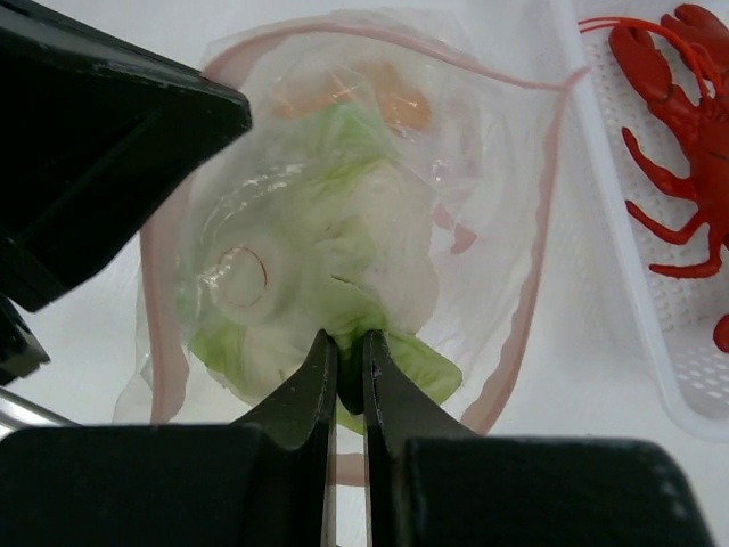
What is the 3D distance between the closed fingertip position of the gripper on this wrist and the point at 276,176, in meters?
0.063

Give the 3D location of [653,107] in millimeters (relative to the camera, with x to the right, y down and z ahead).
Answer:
(225, -132, 343)

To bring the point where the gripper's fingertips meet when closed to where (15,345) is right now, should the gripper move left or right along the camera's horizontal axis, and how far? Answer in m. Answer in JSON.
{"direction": "left", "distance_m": 0.072}

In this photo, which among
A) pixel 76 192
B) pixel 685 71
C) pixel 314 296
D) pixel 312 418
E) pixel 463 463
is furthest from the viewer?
pixel 685 71

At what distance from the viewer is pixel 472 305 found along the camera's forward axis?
1.209 feet

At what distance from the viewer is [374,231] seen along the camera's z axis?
0.471 ft

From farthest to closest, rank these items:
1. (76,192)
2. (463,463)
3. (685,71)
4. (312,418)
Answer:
(685,71), (76,192), (312,418), (463,463)

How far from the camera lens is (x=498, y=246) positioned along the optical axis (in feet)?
1.216

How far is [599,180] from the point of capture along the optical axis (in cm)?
27.2

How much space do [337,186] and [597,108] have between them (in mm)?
209

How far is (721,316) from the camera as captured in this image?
0.369 metres

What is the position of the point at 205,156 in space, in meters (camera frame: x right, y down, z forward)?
(-0.051, -0.038, 0.141)

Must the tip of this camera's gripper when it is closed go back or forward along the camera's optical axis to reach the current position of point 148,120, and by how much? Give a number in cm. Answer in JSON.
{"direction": "back", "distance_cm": 3.2}

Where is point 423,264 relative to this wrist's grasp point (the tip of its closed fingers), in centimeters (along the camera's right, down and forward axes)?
(2.4, -2.4, 0.3)

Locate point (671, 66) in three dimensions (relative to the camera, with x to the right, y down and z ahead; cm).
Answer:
(24.7, -16.9, 35.4)

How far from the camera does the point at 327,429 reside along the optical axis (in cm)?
7.4

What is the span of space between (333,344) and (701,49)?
0.393 meters

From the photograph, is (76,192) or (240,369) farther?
(240,369)

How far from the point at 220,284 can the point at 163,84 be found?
63 mm

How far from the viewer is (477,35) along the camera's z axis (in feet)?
1.235

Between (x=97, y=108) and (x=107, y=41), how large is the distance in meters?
0.020

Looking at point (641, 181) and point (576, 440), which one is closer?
point (576, 440)

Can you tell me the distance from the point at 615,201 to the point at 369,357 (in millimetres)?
228

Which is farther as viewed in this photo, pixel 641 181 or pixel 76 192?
pixel 641 181

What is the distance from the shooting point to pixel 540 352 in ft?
1.209

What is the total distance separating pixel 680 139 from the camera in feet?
1.121

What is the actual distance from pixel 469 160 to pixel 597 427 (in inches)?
9.71
